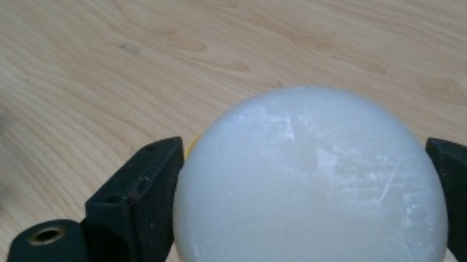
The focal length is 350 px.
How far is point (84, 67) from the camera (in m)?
0.309
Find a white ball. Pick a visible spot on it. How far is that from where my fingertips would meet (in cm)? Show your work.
Where the fingertips would meet: pixel (301, 167), depth ~ 11.2 cm
White ball: pixel (310, 221), depth ~ 7.4 cm
Ahead = object depth - fingertip depth = 7.4 - 11.2 = -3.8 cm
Right of the fingertips ~ -0.1 cm
Down from the fingertips ~ 0.9 cm
Straight-line distance = sqrt(ahead**2 + right**2 + down**2) = sqrt((-3.8)**2 + (-0.1)**2 + 0.9**2) = 3.9 cm
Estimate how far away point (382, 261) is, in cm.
7.2
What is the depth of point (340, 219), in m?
0.074
